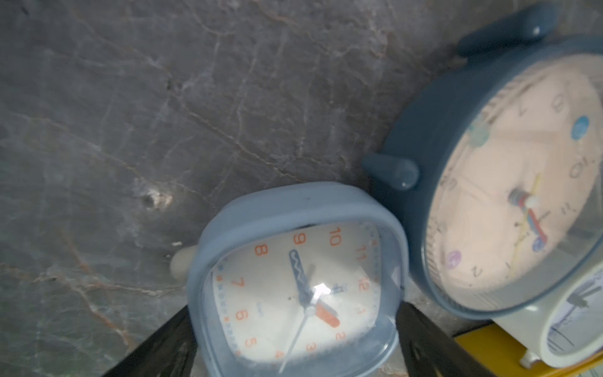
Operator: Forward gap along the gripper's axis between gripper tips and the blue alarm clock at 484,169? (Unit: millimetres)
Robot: 19 millimetres.
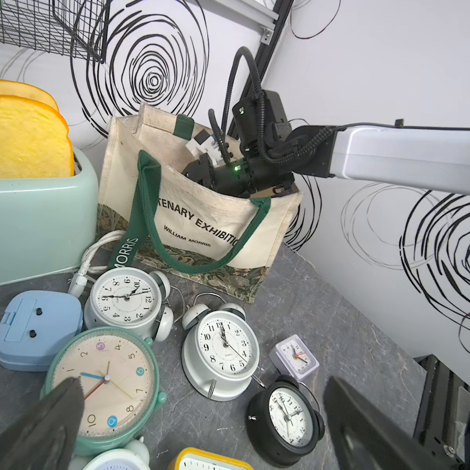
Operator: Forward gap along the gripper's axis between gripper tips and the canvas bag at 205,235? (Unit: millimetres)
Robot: 298 millimetres.
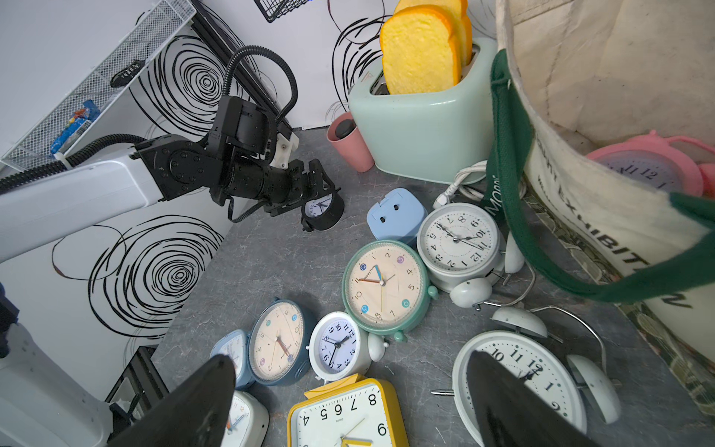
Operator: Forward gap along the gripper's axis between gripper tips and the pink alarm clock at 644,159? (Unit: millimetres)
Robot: 208 millimetres.
